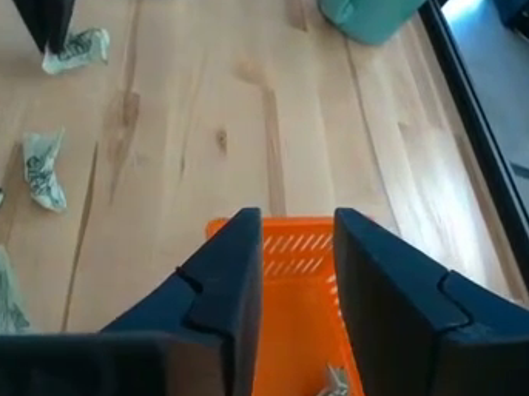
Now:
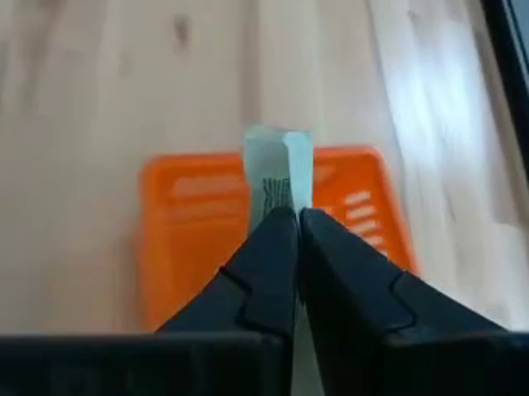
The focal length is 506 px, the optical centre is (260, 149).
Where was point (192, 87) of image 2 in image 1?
[231, 182]
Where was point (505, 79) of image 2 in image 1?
[486, 175]
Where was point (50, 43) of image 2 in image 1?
[128, 151]
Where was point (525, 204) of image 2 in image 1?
[515, 279]
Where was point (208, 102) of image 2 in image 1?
[244, 194]
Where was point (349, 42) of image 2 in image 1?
[351, 148]
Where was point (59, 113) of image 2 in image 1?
[136, 201]
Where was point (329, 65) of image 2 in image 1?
[336, 165]
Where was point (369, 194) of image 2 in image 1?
hidden
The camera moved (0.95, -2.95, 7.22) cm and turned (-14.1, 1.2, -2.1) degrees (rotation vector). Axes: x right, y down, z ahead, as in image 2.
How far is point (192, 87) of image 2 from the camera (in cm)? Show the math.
Match in image 1: (231, 182)
Lens distortion: small
Without the rotation = (231, 182) rotated by (14.1, -1.2, 2.1) degrees = (221, 55)
Shift in y = 55 - 87 = -32 px
Pixels from centre = 55 - 149 = -94 px
Depth = (focal length * move down - pixels from centre * move ahead) / shift = (506 * (-2.95) - (-94) * 7.22) / (-32) = (-1492.7 - (-678.68)) / (-32) = -814.02 / (-32) = 25.4 cm
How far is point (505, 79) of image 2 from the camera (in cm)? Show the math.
Match in image 1: (486, 175)
Lens distortion: small
Without the rotation = (486, 175) rotated by (14.1, -1.2, 2.1) degrees = (478, 58)
Shift in x = 478 - 505 = -27 px
Pixels from centre = 478 - 260 = 218 px
Depth = (focal length * move right - pixels from centre * move ahead) / shift = (506 * 0.95 - 218 * 7.22) / (-27) = (480.7 - 1573.96) / (-27) = -1093.26 / (-27) = 40.5 cm
